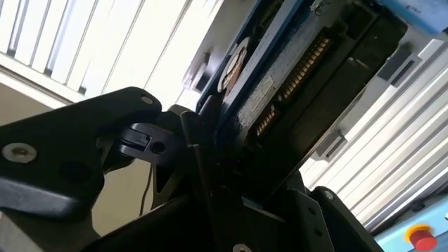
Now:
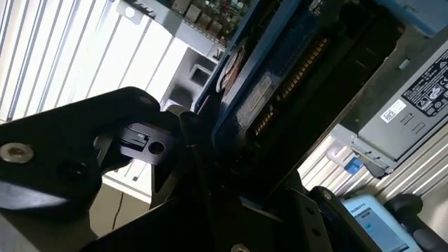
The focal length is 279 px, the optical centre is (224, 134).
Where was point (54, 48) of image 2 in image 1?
out of view
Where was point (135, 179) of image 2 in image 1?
hidden
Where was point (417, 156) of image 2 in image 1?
out of view
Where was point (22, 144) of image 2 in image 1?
on the gripper
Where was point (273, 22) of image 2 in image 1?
moved
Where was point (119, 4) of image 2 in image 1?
out of view
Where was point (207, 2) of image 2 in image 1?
out of view
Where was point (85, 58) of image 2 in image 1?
out of view
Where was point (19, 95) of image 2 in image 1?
out of view
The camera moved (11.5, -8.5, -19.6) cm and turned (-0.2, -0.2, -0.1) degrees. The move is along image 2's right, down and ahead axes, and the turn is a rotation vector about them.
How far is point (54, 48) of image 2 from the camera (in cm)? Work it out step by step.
In image 1: out of view, so can't triangulate
Estimated depth ≈ 42.7 cm
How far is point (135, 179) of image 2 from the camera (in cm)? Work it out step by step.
In image 1: hidden, so can't triangulate
Estimated depth ≈ 54.5 cm
